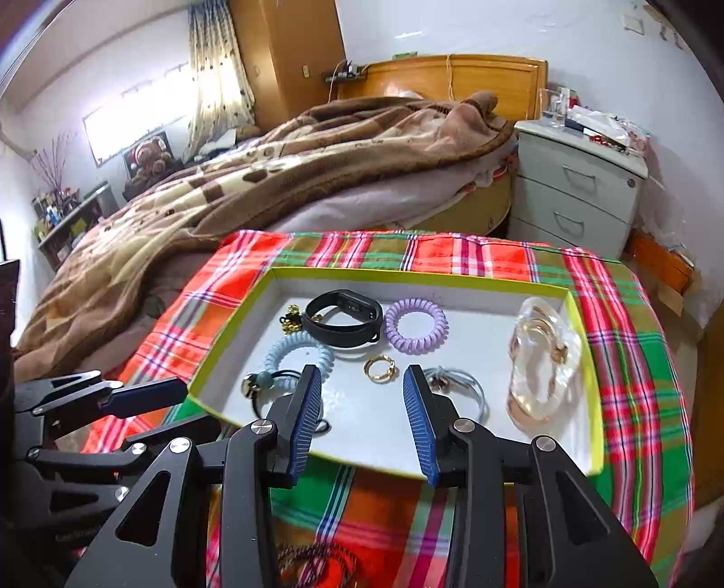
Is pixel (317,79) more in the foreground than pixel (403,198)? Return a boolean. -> false
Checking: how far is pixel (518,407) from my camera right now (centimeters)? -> 13.5 centimeters
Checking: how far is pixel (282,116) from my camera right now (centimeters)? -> 157.0 centimeters
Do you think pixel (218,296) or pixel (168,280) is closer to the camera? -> pixel (218,296)
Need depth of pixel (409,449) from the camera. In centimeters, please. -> 15.5 centimeters
